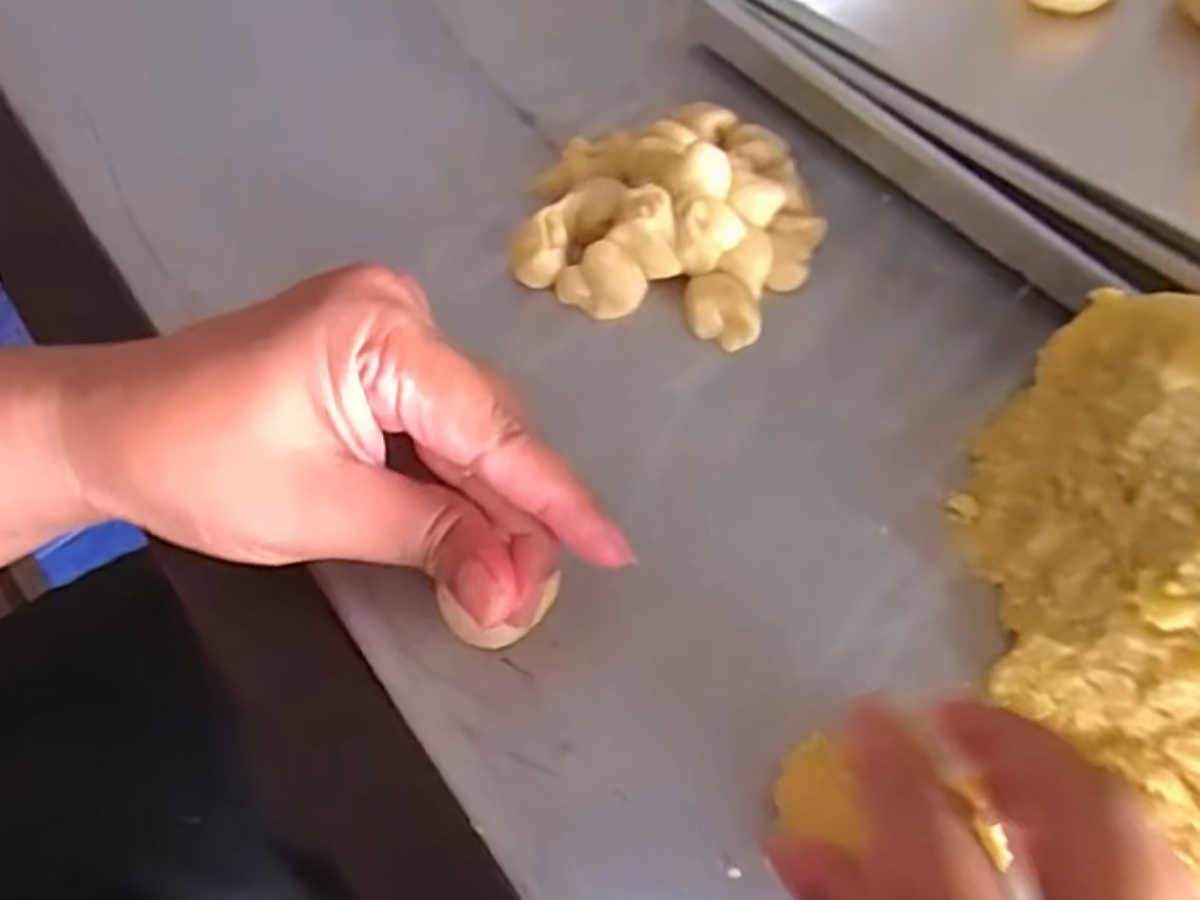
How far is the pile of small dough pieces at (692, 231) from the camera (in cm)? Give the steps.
Endpoints: (544, 172), (802, 285)
Actual size ≈ 9.6 cm
Size in the image = √((802 − 544)² + (285 − 172)²) = 282 px
Focal length ≈ 950 px
Depth = focal length × actual size ÷ size in the image = 950 × 9.6 ÷ 282 = 32.3 cm
